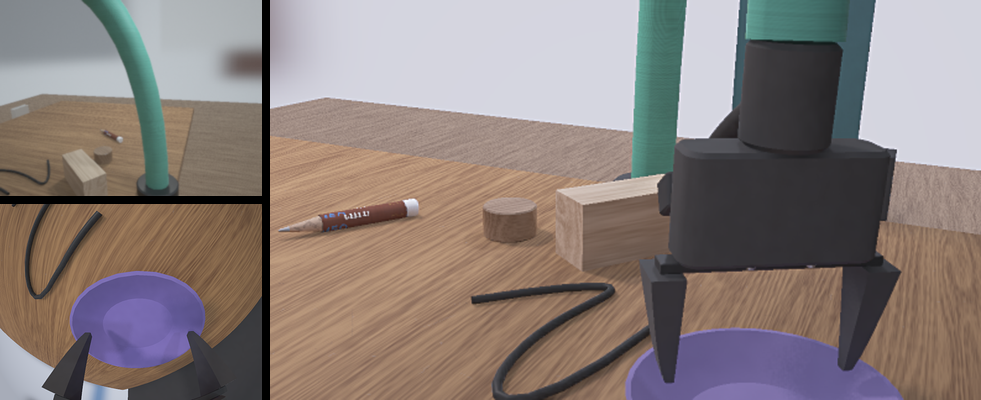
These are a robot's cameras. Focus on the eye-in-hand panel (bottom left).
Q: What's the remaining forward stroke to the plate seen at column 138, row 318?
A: 0.9 inches
